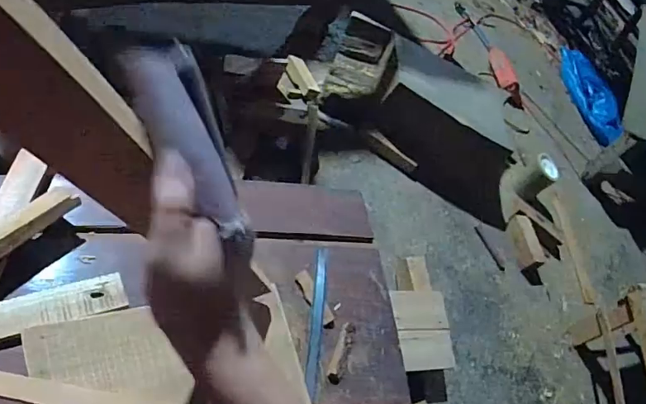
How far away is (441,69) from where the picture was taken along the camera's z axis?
1088 mm

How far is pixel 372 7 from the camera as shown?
149.5cm

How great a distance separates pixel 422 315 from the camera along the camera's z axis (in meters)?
0.822

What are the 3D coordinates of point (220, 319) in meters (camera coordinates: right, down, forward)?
(-0.053, 0.062, 0.256)

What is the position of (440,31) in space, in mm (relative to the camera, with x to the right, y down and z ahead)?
(414, -559, 1575)

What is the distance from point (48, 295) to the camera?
1.790 feet

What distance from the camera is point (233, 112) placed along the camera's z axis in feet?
3.028

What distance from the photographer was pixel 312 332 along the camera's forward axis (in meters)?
0.672

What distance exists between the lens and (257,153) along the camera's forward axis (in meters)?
0.936

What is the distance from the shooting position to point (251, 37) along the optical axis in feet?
3.531

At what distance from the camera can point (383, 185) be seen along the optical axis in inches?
41.27

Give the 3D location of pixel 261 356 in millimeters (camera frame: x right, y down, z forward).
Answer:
(-33, 87, 274)
